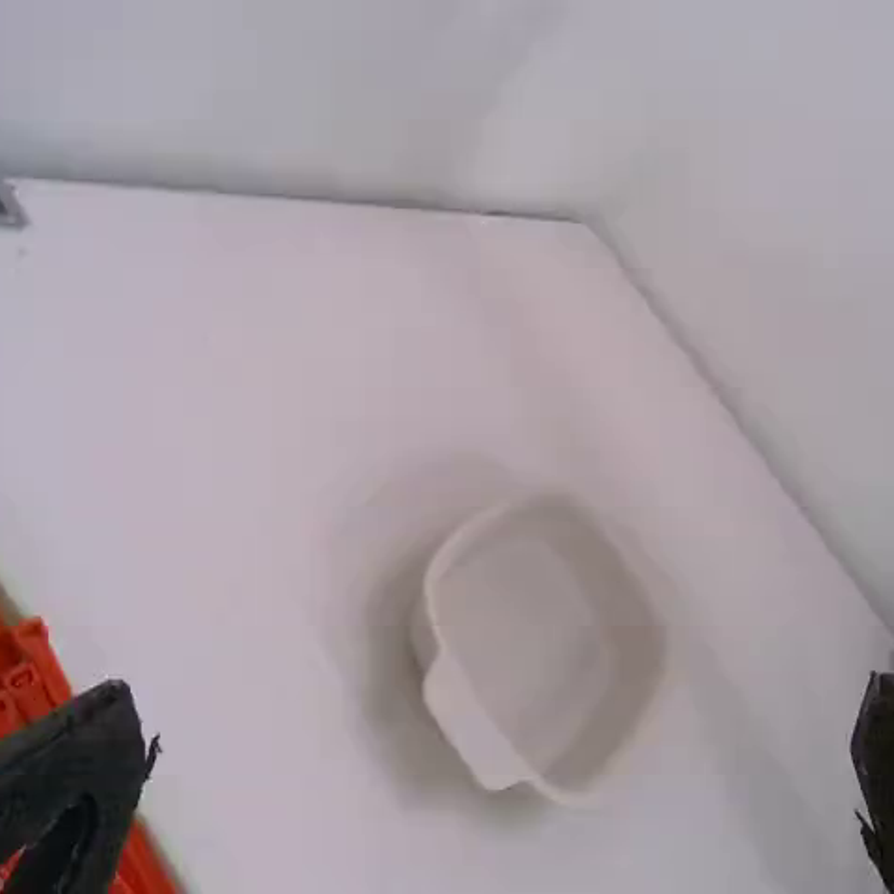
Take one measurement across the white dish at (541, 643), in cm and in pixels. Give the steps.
Actual size: about 14.0 cm
Opposite edges: (460, 528), (612, 767)
Apparent size = sqrt((612 - 460)^2 + (767 - 528)^2) = 283 px
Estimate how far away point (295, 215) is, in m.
0.50
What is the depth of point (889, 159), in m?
0.82
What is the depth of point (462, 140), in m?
0.62
